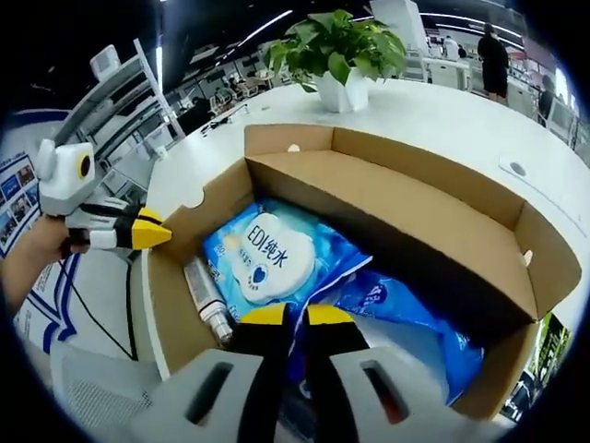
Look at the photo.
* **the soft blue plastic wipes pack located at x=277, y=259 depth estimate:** 15.3 centimetres
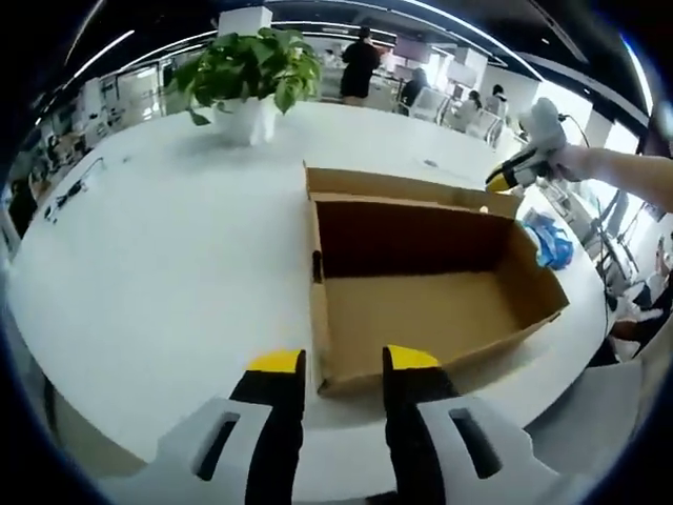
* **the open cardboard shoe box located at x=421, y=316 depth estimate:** 23.4 centimetres
